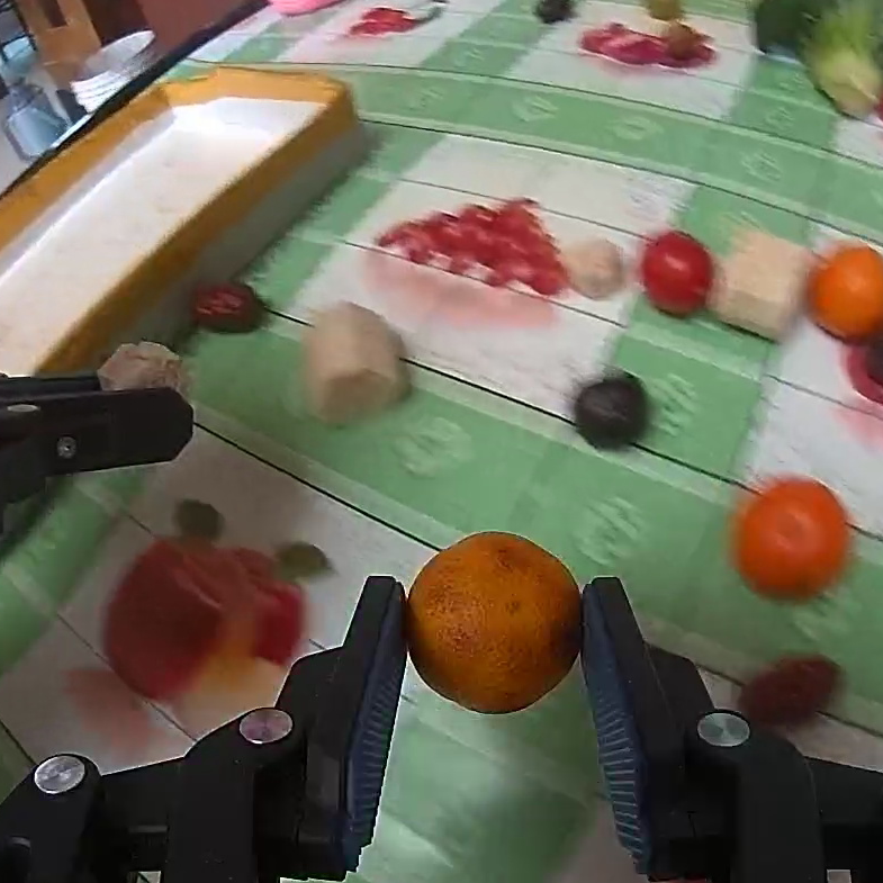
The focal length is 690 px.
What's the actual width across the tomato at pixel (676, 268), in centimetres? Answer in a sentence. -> To grasp the tomato at pixel (676, 268), the gripper must open about 3 centimetres.
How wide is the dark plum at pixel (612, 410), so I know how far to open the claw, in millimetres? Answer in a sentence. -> Measured across, the dark plum at pixel (612, 410) comes to 26 millimetres.
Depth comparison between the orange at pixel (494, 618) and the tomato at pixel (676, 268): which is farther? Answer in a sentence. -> Between the orange at pixel (494, 618) and the tomato at pixel (676, 268), the greater distance from the camera belongs to the tomato.
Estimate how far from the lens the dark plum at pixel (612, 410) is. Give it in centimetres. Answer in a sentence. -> Measured from the camera, the dark plum at pixel (612, 410) is 21 centimetres away.
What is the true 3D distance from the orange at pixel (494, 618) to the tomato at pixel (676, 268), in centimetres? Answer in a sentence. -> As the crow flies, the orange at pixel (494, 618) to the tomato at pixel (676, 268) is 17 centimetres.
